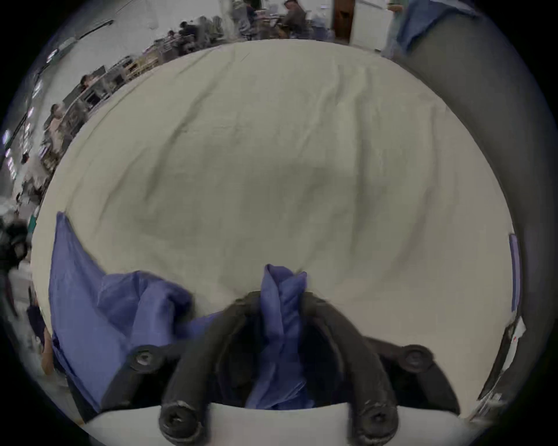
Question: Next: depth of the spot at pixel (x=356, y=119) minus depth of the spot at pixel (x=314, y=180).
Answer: 0.034 m

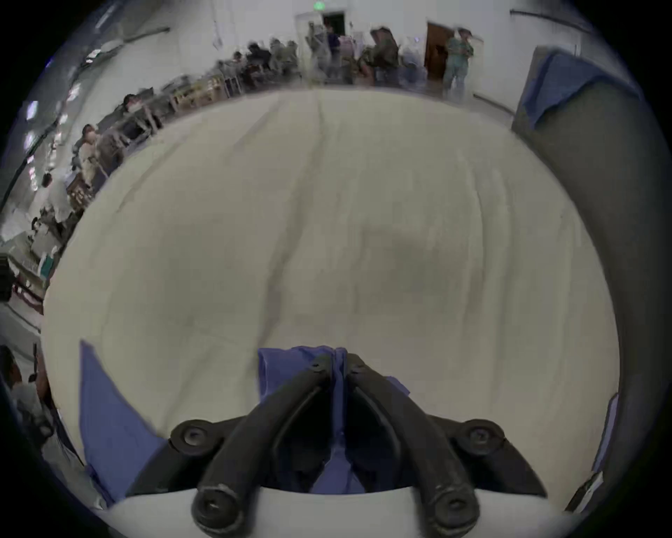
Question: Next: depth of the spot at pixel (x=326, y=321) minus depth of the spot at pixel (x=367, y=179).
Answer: -0.088 m

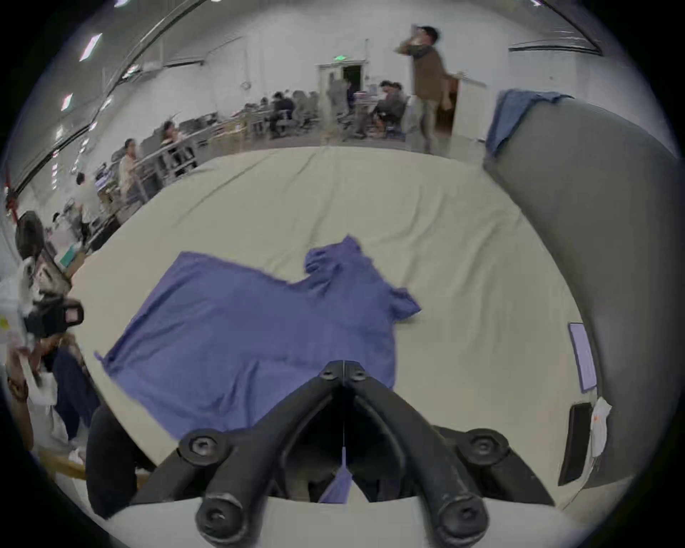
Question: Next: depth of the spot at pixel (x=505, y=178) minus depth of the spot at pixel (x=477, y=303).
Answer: 0.315 m

